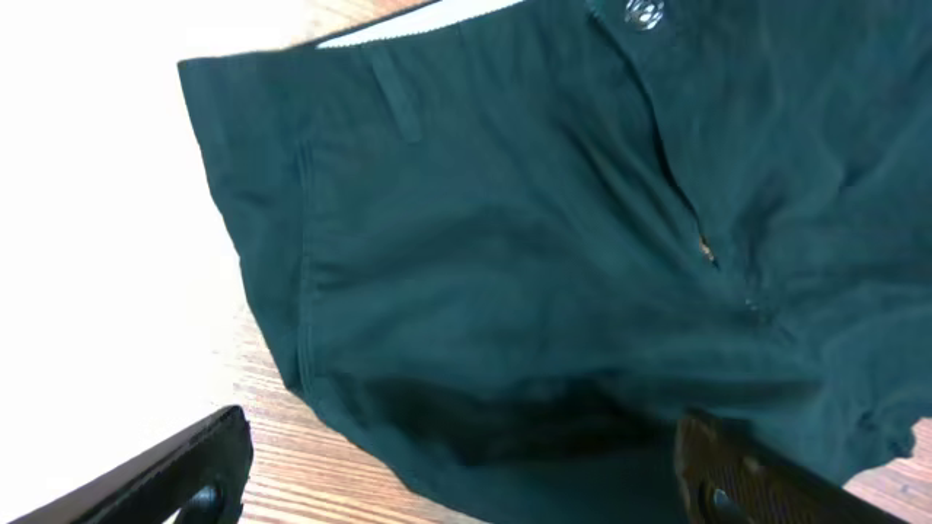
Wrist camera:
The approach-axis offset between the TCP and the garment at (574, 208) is 7 in.
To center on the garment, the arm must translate right.
